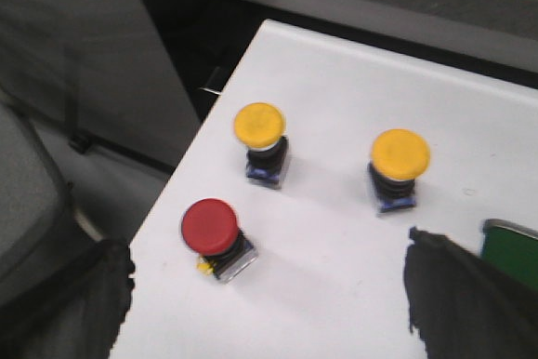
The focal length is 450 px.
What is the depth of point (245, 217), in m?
0.370
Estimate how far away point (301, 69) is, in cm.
43.5
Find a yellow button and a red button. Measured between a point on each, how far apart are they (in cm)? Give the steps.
Yellow button: pixel (259, 125), depth ≈ 32.2 cm
Red button: pixel (209, 222), depth ≈ 29.2 cm
Difference in the image plane ≈ 7.2 cm
Depth difference = 32.2 - 29.2 = 3.0 cm
Total distance = sqrt(difference in the image plane^2 + depth difference^2) = sqrt(7.2^2 + 3.0^2) = 7.8 cm
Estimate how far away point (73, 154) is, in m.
1.289
